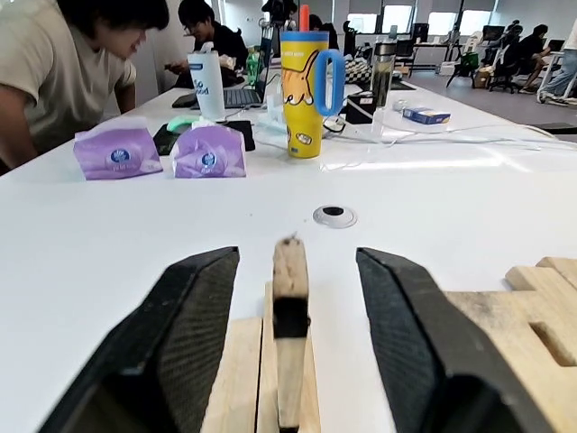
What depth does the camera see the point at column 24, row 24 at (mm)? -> 642 mm
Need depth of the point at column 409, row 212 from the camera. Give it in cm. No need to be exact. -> 38 cm
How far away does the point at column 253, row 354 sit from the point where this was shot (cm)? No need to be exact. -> 19 cm
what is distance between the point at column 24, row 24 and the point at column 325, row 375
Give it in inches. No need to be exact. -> 40 in
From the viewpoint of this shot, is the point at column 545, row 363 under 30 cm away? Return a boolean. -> true
